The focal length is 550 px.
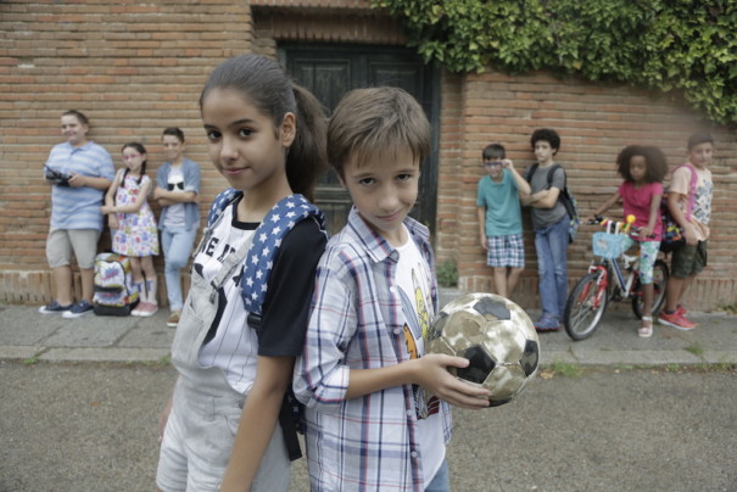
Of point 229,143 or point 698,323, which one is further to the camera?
point 698,323

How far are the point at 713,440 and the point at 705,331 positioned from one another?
8.58 ft

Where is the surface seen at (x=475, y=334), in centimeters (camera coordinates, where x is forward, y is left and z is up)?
(151, -30, -24)

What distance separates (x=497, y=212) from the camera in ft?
20.2

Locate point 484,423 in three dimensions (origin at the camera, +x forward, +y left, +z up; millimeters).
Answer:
(3996, -843, -1292)

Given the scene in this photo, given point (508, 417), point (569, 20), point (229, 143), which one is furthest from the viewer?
point (569, 20)

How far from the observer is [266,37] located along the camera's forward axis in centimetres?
659

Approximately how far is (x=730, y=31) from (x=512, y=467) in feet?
17.8

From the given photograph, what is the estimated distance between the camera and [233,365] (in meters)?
1.50

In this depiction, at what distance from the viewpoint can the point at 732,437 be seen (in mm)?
3801

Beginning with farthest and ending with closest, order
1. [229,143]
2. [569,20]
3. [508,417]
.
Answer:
[569,20]
[508,417]
[229,143]

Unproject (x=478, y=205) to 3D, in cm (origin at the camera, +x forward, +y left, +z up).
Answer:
(633, -127, 47)

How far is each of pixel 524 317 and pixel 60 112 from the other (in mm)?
6449

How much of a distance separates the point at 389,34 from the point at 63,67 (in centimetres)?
379

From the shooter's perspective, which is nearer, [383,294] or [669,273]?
[383,294]

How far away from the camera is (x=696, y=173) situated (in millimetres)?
5828

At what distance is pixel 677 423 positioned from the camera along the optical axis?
4004 millimetres

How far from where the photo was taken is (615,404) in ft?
14.1

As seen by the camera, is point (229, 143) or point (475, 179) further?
point (475, 179)

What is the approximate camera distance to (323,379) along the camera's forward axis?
1424mm

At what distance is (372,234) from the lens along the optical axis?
1.57 metres

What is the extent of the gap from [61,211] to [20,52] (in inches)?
74.4

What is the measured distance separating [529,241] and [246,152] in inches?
221
